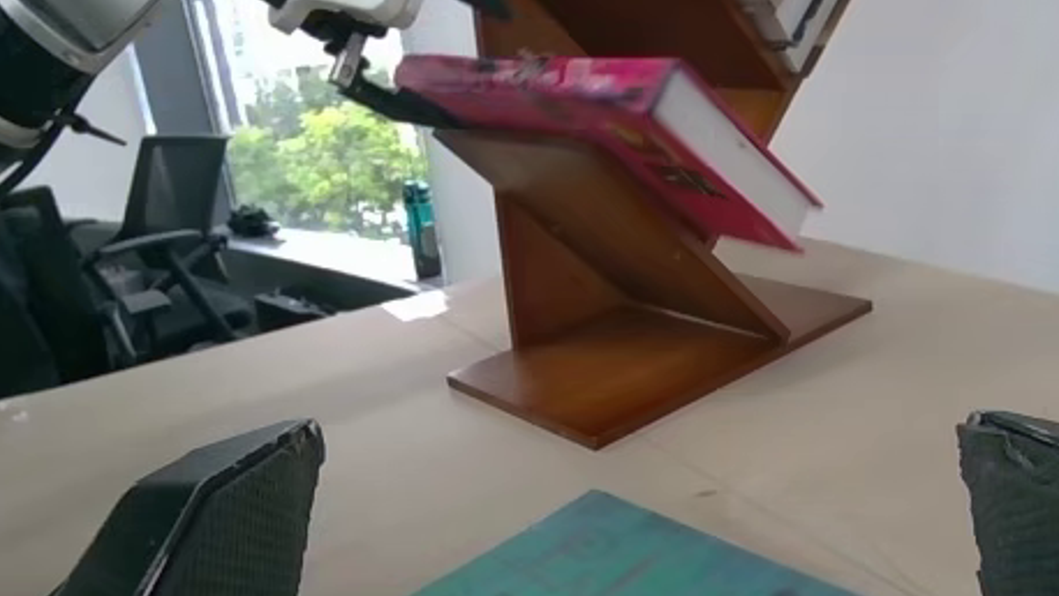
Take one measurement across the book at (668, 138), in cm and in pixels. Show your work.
Physical size ~ 20.1 cm
Edges: (491, 58), (820, 207)
Apparent size = sqrt((820 - 491)**2 + (207 - 58)**2) = 361 px
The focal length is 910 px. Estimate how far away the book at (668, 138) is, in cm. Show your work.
Depth = focal length * physical size / apparent size = 910 * 20.1 / 361 = 50.7 cm
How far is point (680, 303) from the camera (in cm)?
65.4
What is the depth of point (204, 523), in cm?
7.2
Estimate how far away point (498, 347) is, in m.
0.702
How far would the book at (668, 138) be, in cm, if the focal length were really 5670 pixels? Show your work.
Depth = focal length * physical size / apparent size = 5670 * 20.1 / 361 = 315.7 cm
